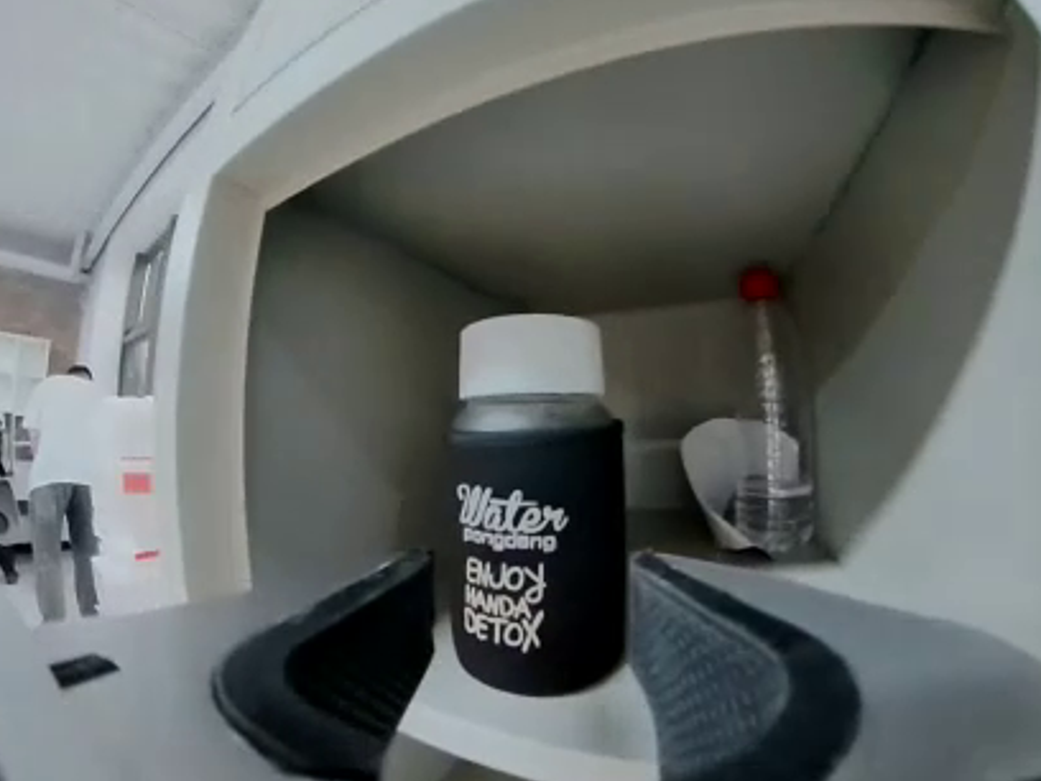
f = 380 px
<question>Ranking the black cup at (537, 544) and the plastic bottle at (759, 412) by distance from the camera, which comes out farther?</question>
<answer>the plastic bottle</answer>
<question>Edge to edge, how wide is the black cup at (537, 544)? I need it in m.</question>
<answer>0.068m</answer>
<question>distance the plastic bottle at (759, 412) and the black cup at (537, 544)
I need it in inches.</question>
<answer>10.6in</answer>
